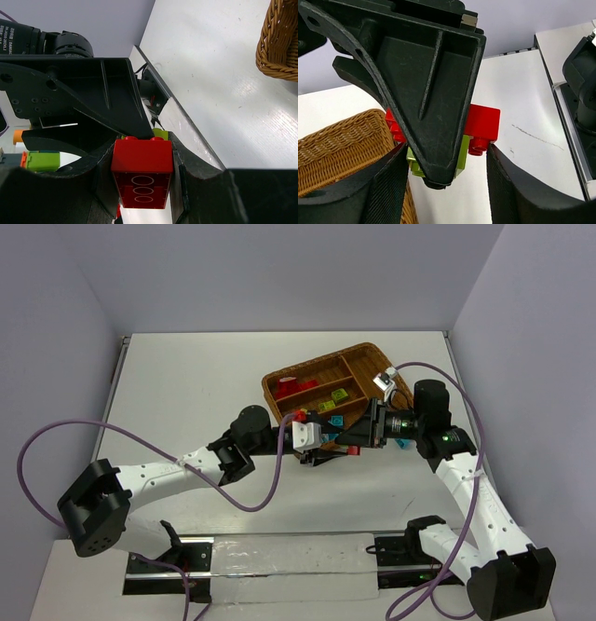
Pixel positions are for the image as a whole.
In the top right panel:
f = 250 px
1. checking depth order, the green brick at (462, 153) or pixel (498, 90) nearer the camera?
green brick at (462, 153)
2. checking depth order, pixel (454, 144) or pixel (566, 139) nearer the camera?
pixel (454, 144)
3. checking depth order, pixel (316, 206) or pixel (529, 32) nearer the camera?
pixel (316, 206)
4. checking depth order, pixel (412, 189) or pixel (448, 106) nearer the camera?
pixel (448, 106)
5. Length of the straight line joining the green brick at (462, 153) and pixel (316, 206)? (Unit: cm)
8.9
